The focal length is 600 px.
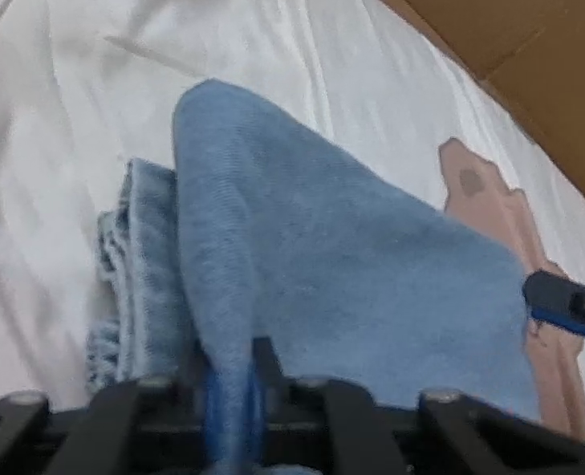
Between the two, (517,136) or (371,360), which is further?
(517,136)

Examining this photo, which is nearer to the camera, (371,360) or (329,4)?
(371,360)

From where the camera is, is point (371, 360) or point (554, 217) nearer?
point (371, 360)

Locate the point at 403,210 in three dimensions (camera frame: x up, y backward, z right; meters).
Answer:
(0.010, -0.223, 0.042)

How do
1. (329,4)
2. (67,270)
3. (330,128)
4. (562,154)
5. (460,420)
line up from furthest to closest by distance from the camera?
(562,154), (329,4), (330,128), (67,270), (460,420)

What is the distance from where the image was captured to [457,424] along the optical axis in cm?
8.7

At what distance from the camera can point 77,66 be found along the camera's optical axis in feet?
0.772

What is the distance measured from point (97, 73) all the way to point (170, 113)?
0.126 feet

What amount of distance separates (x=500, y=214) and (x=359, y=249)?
0.804 feet

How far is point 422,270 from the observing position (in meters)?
0.228

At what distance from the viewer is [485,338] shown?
0.239 m

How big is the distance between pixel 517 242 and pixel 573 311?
0.518 ft

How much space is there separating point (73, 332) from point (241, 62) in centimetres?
17.5

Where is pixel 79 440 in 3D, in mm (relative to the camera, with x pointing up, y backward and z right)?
(-30, -79, -30)

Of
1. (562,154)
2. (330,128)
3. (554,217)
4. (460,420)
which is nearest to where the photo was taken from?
(460,420)

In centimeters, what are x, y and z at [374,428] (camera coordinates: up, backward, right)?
(-2.9, -8.8, 1.3)

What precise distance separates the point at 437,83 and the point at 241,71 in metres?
0.206

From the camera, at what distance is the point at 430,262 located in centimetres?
23.1

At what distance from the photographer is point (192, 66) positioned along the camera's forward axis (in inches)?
11.01

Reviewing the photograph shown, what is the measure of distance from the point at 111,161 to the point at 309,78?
14.7 centimetres

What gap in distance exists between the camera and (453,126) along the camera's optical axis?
0.432 metres

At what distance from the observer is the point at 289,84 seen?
0.320 m

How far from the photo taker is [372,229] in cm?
21.4
